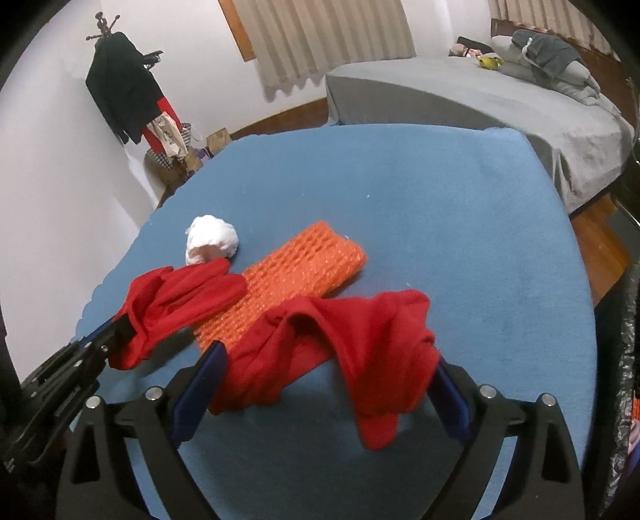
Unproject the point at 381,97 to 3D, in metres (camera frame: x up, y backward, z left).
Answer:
(0.863, -0.964, -0.303)

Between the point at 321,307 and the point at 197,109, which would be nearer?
the point at 321,307

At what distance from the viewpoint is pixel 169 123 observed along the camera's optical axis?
113.6cm

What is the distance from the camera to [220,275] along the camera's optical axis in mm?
177

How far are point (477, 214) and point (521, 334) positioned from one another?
0.105m

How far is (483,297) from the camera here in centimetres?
12.9

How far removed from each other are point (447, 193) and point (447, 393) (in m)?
0.178

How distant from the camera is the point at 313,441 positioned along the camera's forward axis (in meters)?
0.109

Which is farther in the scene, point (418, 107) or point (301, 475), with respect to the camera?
point (418, 107)

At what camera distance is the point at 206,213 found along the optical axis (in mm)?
296

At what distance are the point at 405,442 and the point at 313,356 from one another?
71mm

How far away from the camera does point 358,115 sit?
1.325 metres

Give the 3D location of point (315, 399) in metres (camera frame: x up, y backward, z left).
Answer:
(-0.070, -0.124, 0.003)

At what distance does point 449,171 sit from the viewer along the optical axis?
0.691 feet

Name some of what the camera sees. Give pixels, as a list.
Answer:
- net (303, 263)
- black-lined bin (628, 379)

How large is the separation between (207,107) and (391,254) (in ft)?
7.976

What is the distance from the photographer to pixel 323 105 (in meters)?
1.979

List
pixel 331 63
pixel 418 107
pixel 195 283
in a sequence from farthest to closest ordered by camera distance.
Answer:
pixel 331 63
pixel 418 107
pixel 195 283
